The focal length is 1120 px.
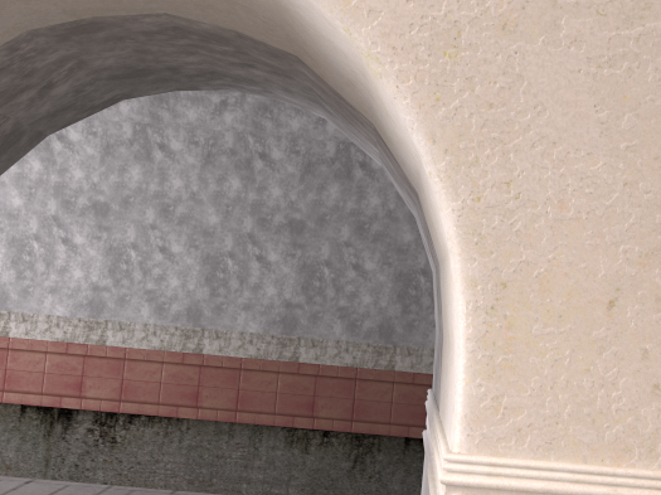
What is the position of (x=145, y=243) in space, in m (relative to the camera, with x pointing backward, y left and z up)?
(-11.76, 1.89, 0.04)

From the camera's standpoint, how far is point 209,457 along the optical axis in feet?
38.9

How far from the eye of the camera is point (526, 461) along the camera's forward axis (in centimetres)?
349

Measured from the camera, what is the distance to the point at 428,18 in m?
3.26

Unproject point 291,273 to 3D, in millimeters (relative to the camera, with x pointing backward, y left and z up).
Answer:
(-11701, 397, -273)

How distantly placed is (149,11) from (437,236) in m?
1.71

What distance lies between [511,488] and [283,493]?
856cm

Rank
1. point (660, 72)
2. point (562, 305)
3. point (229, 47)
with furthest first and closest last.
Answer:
point (229, 47) → point (562, 305) → point (660, 72)

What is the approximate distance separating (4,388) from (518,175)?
31.3 ft

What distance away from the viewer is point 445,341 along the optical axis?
4596mm

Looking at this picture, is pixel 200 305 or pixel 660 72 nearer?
pixel 660 72

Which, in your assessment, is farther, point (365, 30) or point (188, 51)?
point (188, 51)

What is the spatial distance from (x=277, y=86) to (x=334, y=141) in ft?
16.1

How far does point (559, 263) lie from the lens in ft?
11.3

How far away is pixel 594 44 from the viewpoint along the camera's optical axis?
3238 millimetres

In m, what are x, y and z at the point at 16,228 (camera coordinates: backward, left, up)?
(-11.85, 3.20, 0.20)

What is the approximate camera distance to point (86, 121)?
11193mm

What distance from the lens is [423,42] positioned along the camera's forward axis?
3292mm

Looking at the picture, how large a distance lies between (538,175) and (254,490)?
8968mm

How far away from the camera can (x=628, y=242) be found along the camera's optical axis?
3413mm

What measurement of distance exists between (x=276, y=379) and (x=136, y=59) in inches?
251

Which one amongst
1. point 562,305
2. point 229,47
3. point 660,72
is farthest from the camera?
point 229,47
